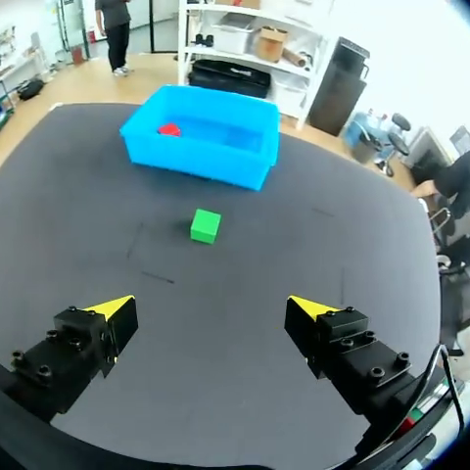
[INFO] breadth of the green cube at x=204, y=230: 3 centimeters.
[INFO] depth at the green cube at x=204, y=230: 24 centimeters.
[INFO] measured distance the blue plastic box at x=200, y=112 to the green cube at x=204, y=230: 26 centimeters.
